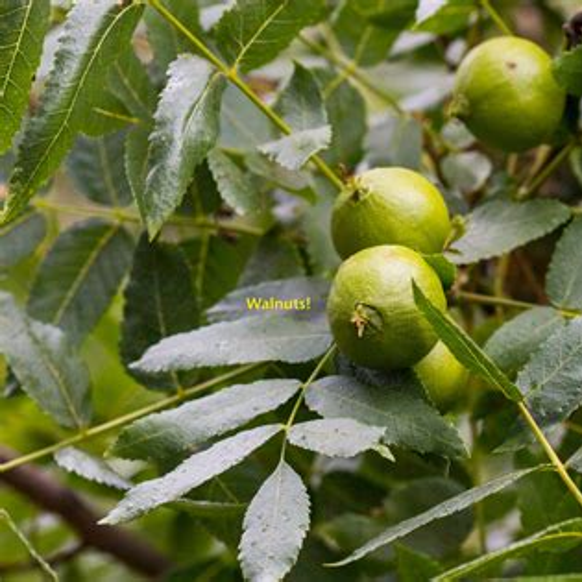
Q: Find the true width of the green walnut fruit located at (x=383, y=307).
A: 0.039 meters
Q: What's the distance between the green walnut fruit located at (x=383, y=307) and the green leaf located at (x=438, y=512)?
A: 0.074 meters
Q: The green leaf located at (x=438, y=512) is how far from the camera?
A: 0.567 meters
